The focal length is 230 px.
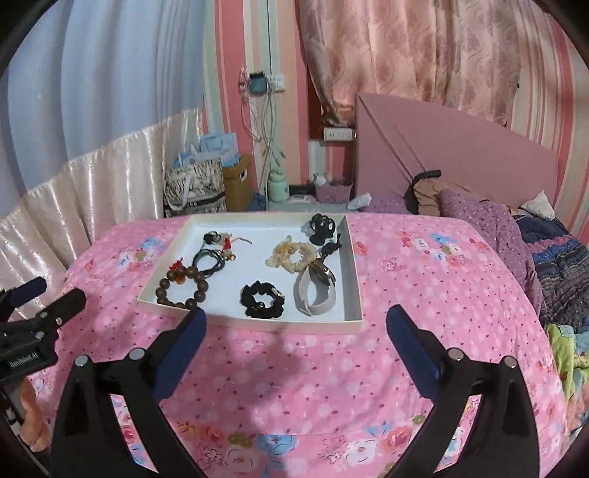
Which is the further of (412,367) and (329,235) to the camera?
(329,235)

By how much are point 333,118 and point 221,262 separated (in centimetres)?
97.6

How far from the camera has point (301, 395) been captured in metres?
0.212

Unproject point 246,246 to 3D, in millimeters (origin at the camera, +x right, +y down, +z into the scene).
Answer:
(-92, 11, 421)

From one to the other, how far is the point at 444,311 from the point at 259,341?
271mm

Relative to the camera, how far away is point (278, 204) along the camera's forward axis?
1.172 m

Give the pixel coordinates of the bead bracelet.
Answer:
[180, 288]

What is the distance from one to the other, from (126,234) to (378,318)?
0.604 meters

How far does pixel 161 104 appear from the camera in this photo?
1.850ft

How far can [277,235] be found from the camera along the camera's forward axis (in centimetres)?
44.5

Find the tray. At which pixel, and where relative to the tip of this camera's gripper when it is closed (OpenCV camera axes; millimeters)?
(257,324), offset (-48, 69, 143)

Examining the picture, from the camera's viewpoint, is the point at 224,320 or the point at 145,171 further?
the point at 145,171

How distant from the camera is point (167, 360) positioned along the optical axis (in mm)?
67

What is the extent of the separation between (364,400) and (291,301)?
0.572 ft

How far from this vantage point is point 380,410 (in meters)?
0.186

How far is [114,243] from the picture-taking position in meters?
0.441

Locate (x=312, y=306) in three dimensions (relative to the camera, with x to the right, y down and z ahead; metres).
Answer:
(0.023, 0.084, 0.283)

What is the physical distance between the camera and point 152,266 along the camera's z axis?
14.98 inches

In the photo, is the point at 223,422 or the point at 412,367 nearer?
the point at 412,367
